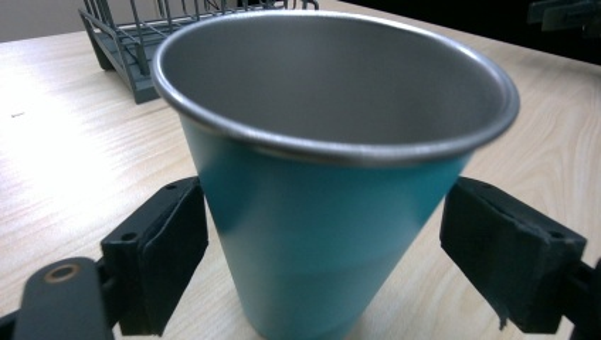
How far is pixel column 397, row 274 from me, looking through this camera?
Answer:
Its depth is about 0.161 m.
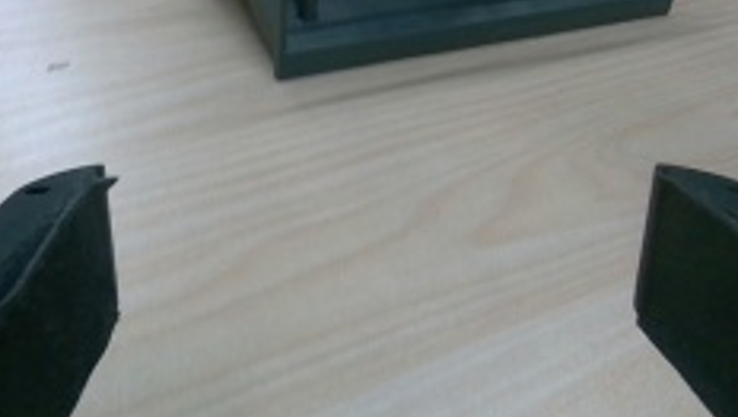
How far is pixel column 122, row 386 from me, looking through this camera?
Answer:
Its depth is about 0.168 m.
